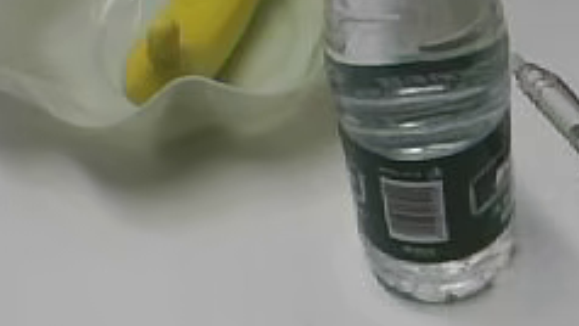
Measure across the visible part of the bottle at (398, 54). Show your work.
Real size ≈ 5.6 cm
Edge pixels: (326, 59), (506, 49)
Size in pixels = √((506 − 326)² + (59 − 49)²) = 180 px
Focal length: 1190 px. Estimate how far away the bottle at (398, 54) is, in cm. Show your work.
Depth = focal length × real size / size in pixels = 1190 × 5.6 / 180 = 37.0 cm
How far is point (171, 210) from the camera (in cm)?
48.1
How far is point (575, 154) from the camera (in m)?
0.482
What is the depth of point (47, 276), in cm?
46.5
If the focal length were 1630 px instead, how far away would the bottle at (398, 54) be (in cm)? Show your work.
Depth = focal length × real size / size in pixels = 1630 × 5.6 / 180 = 50.7 cm
